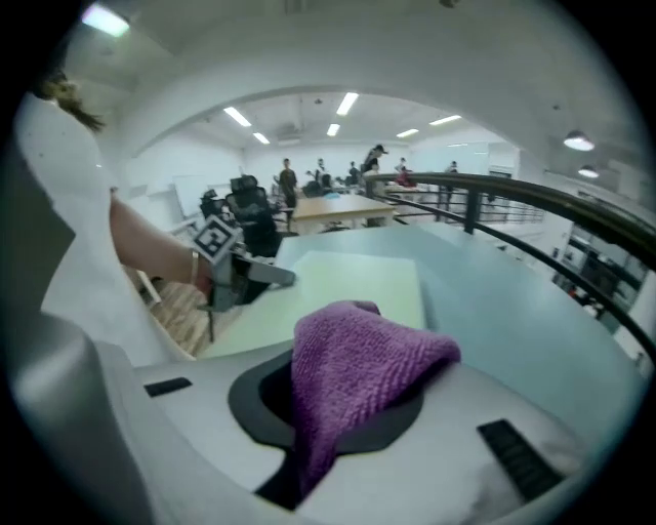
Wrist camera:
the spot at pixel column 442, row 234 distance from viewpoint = 22 in.
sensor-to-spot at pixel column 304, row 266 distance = 13 in.
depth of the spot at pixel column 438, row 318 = 9 in.
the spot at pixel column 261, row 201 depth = 64 in.
